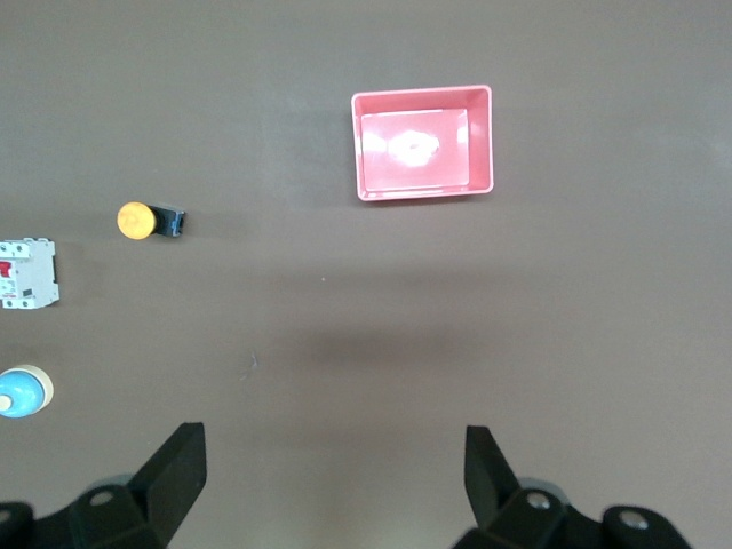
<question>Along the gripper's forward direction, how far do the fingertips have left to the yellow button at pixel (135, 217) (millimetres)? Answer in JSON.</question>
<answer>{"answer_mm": 309}</answer>
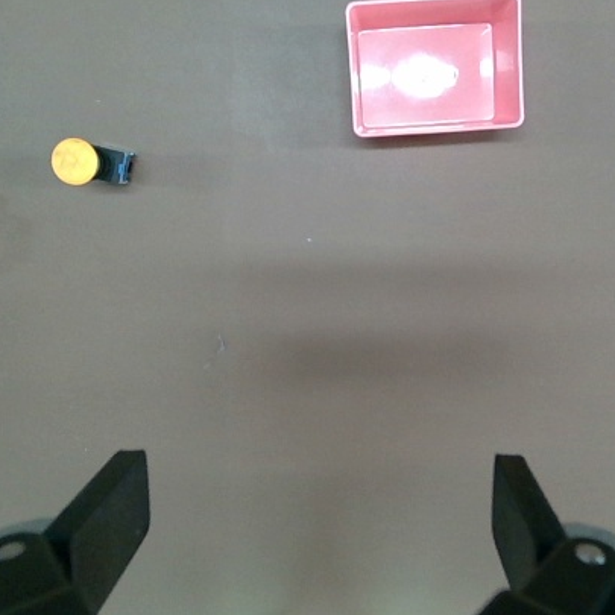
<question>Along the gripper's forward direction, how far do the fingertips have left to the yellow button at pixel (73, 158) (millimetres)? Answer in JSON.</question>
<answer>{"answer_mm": 337}</answer>
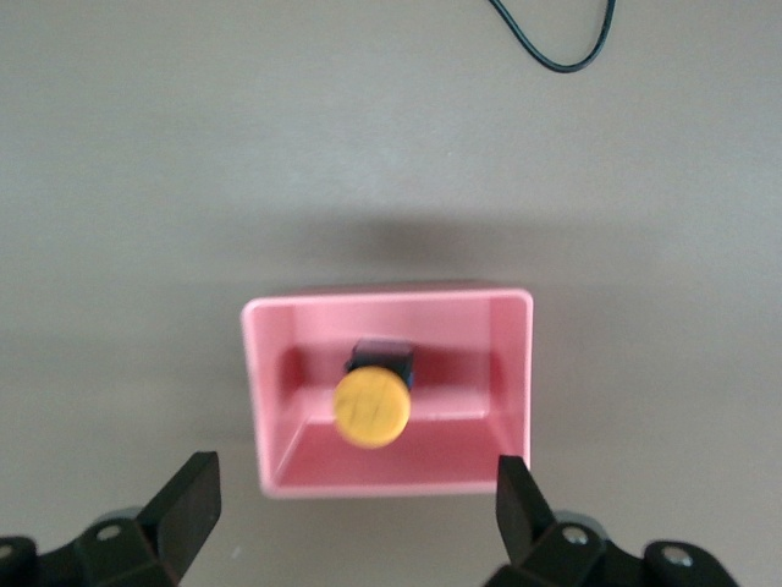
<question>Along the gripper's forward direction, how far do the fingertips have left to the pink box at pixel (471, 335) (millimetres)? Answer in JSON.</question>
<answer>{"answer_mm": 148}</answer>
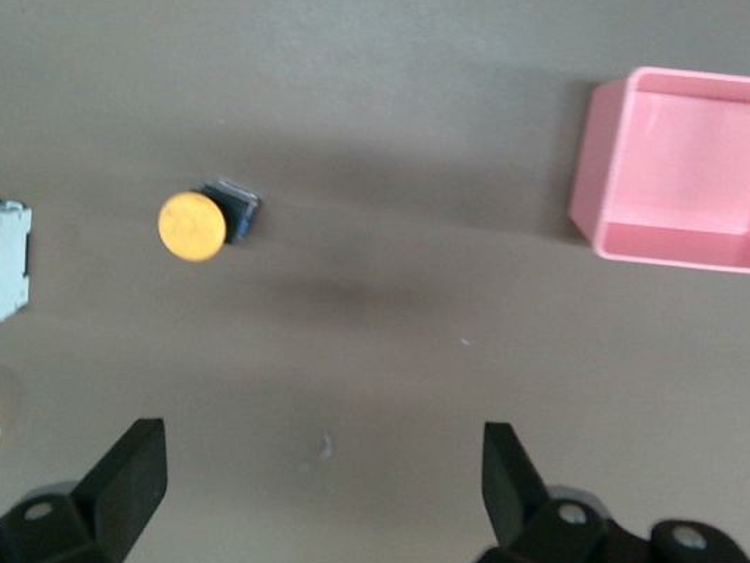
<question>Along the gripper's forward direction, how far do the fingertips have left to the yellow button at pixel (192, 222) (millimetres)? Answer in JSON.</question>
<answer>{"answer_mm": 151}</answer>
